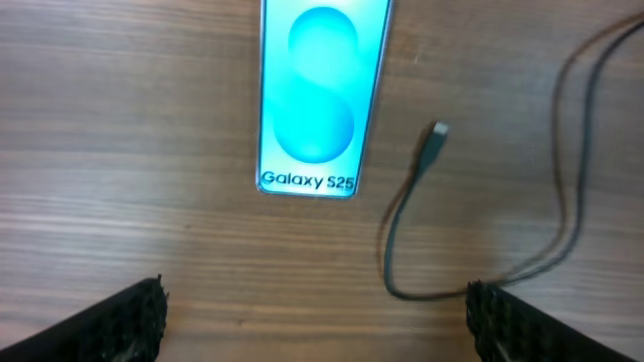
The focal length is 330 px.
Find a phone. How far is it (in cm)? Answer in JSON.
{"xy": [323, 34], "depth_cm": 18.3}
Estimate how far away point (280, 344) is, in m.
0.314
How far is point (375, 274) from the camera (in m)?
0.282
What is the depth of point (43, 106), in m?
0.197
